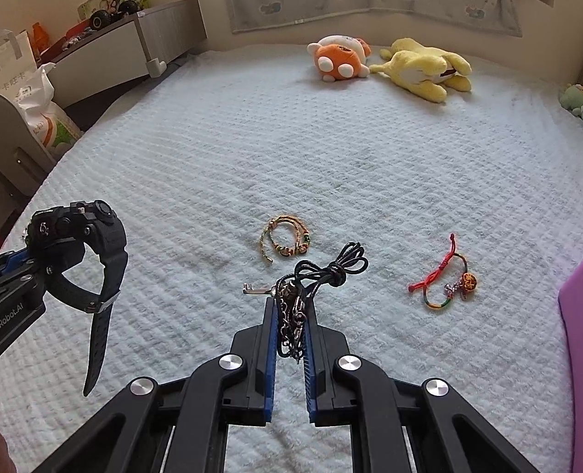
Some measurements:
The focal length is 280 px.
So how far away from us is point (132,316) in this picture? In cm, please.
Around 26.9 centimeters.
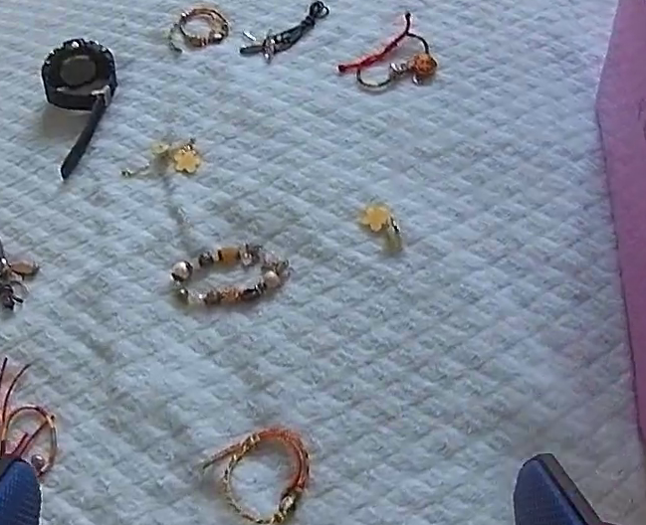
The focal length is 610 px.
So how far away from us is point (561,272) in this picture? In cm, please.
Around 39.6 centimeters.
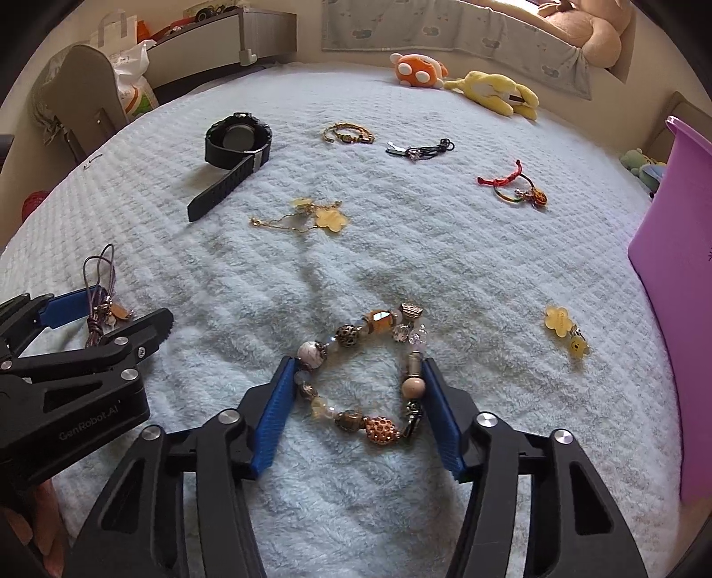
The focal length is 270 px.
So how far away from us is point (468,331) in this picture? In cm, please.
Around 12.6 centimeters.
